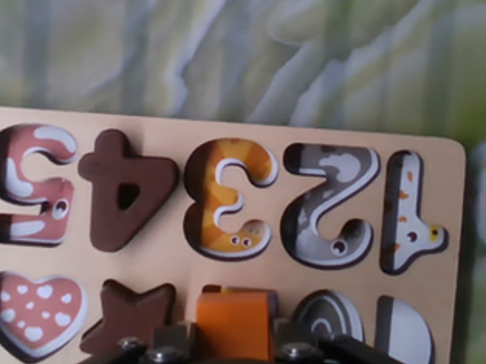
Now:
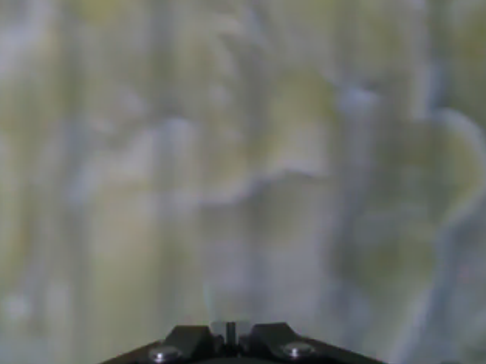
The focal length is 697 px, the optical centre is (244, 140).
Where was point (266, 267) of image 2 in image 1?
out of view
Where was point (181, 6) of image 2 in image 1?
out of view
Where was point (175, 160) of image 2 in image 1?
out of view
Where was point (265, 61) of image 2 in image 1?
out of view
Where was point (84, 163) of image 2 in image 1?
out of view
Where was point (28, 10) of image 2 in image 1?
out of view
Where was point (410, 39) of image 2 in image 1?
out of view
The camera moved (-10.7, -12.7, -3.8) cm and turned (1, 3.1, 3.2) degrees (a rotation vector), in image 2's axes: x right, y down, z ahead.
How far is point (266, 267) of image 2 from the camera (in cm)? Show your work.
In image 1: out of view, so can't triangulate
Depth by eye ~ 31.2 cm
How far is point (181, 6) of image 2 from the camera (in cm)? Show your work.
In image 1: out of view, so can't triangulate
Depth by eye ~ 30.5 cm
